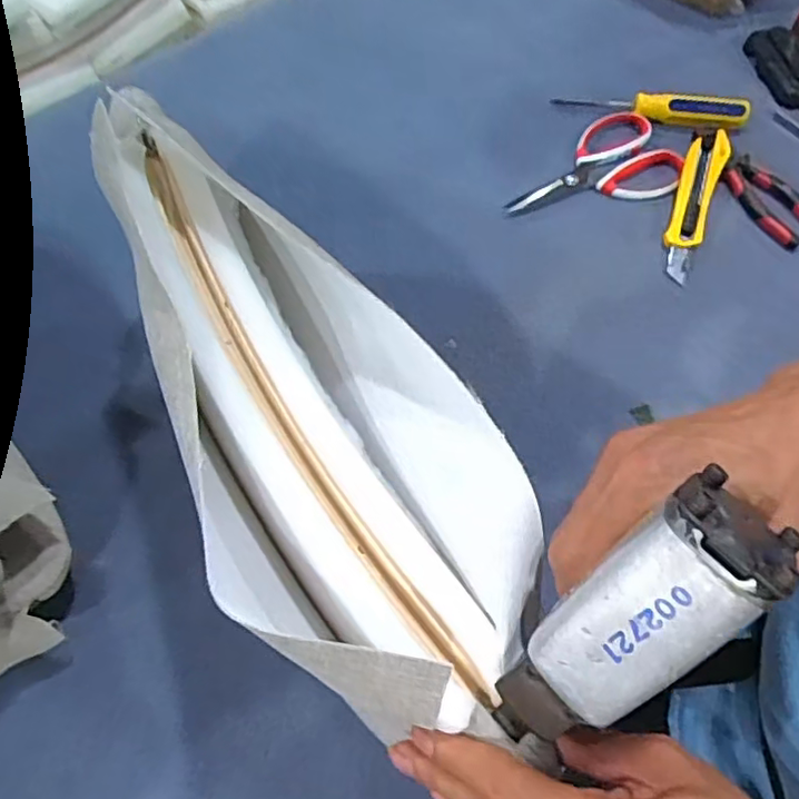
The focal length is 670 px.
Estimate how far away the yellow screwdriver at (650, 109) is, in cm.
69.4
